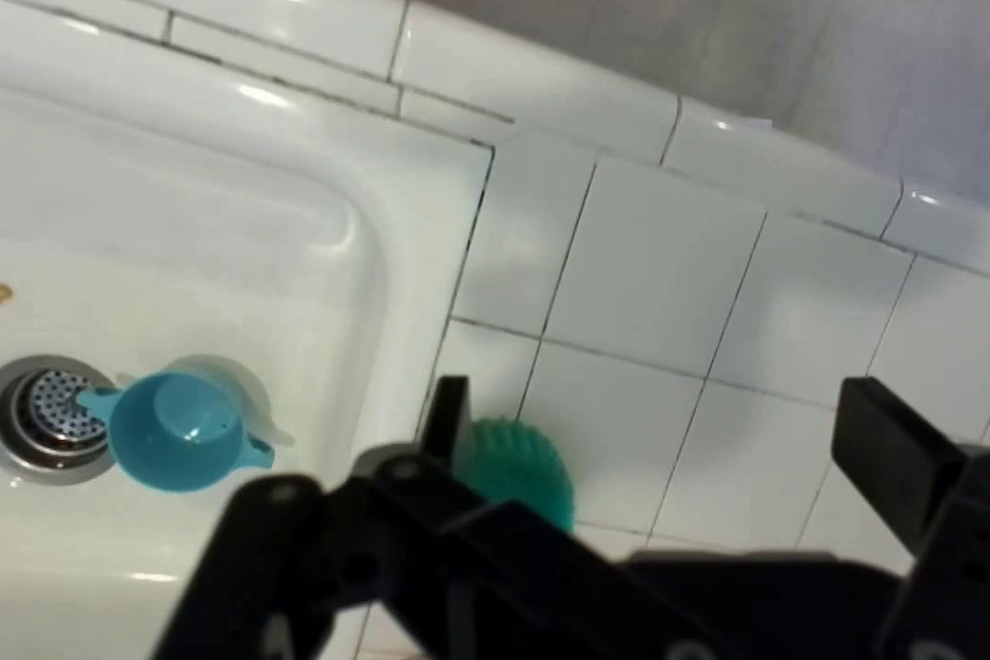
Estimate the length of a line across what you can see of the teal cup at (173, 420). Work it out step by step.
Actual size ~ 9.5 cm
Endpoints: (162, 372), (190, 490)
Apparent size = sqrt((190 - 162)**2 + (490 - 372)**2) = 121 px
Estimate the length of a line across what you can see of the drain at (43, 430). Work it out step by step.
Actual size ~ 10.9 cm
Endpoints: (42, 355), (44, 483)
Apparent size = sqrt((44 - 42)**2 + (483 - 355)**2) = 128 px
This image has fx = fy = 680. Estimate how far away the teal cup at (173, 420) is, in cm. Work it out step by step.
Depth = focal length * actual size / apparent size = 680 * 9.5 / 121 = 53.4 cm
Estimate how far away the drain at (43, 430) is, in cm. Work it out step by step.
Depth = focal length * actual size / apparent size = 680 * 10.9 / 128 = 57.9 cm
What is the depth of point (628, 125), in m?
0.37
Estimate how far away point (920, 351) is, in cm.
45.3
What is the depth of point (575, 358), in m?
0.41
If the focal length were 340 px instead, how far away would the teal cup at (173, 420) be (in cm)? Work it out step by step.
Depth = focal length * actual size / apparent size = 340 * 9.5 / 121 = 26.7 cm
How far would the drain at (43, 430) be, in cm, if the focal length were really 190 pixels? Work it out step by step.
Depth = focal length * actual size / apparent size = 190 * 10.9 / 128 = 16.2 cm
